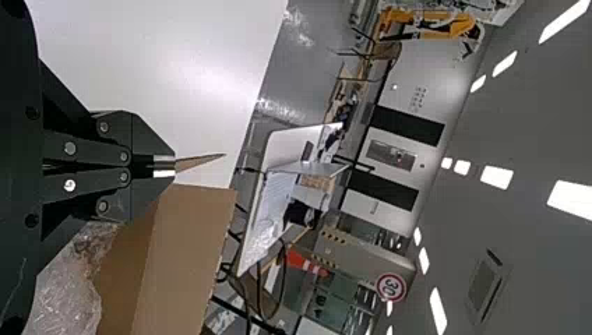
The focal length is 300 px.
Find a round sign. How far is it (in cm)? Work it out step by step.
Location: (391, 286)
Edges: (377, 288), (405, 288)
Apparent size = 405 − 377 = 28 px
Physical size ≈ 41.8 cm
Depth = focal length × physical size / apparent size = 300 × 41.8 / 28 = 447.9 cm
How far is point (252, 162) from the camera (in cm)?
266.5
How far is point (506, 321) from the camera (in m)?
2.999
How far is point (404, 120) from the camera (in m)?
9.752
